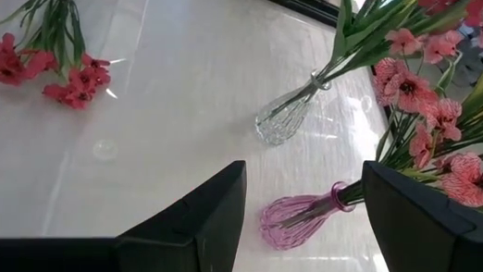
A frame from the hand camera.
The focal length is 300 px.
In this image, the vases @ [285, 120] sits on the gripper's left.
The approach-axis offset between the TCP and the vases @ [285, 120] is 366 mm.
